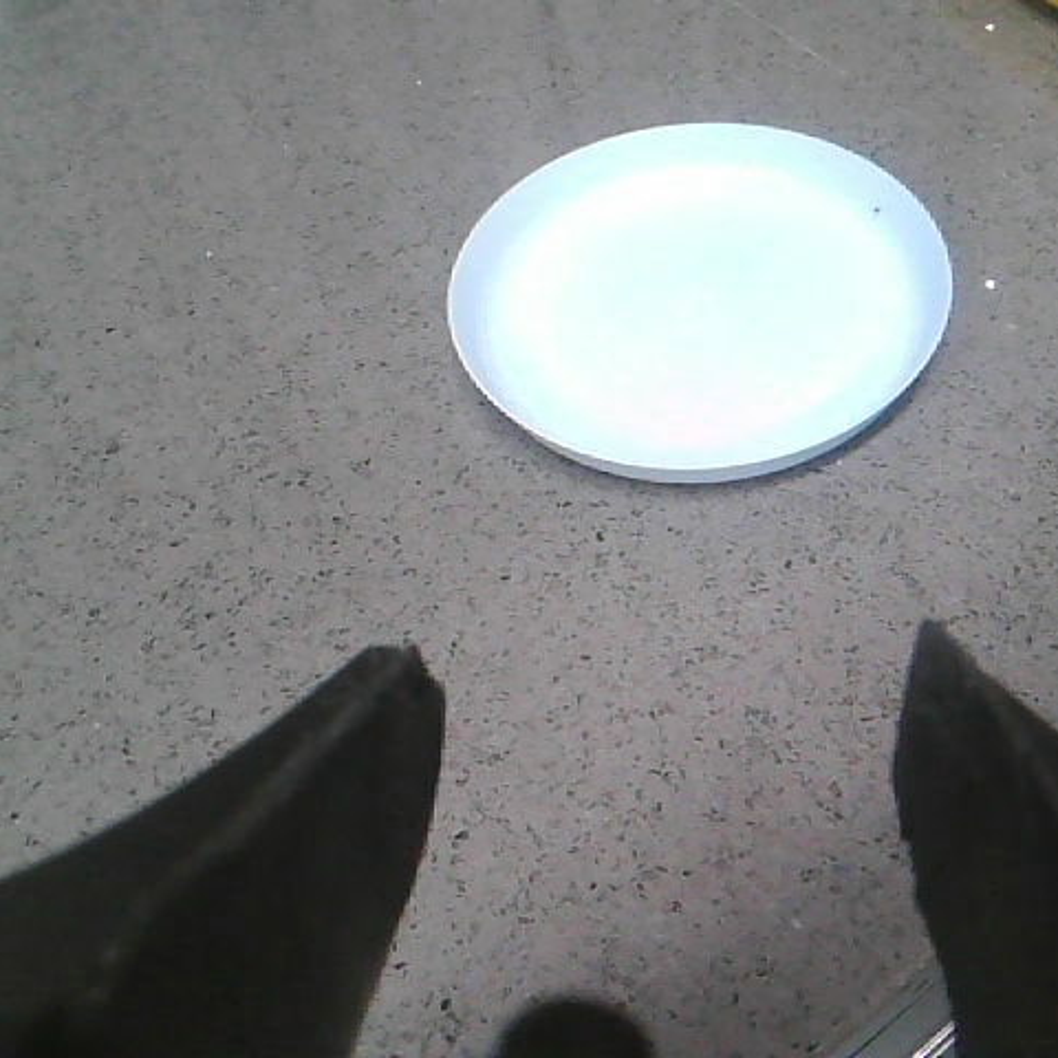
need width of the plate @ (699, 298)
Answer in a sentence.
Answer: The plate @ (699, 298) is approximately 18.3 centimeters in width.
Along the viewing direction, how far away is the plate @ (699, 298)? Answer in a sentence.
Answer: The distance between the lens and the plate @ (699, 298) is 41.4 centimeters.
